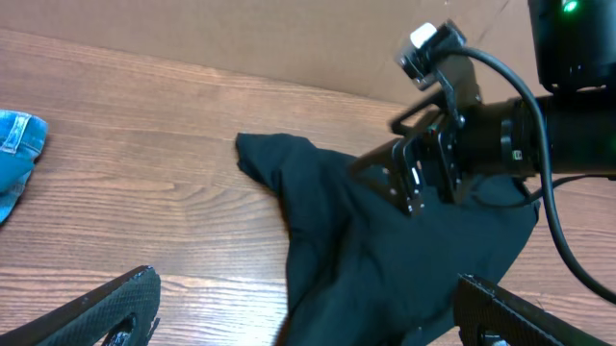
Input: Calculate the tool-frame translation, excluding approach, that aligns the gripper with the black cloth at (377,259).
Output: right by 0.10 m / down by 0.22 m
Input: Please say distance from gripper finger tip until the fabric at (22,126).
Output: around 0.43 m
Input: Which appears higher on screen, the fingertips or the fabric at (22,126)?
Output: the fabric at (22,126)
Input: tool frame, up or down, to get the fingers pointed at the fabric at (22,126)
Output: down
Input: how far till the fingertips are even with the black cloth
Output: around 0.26 m
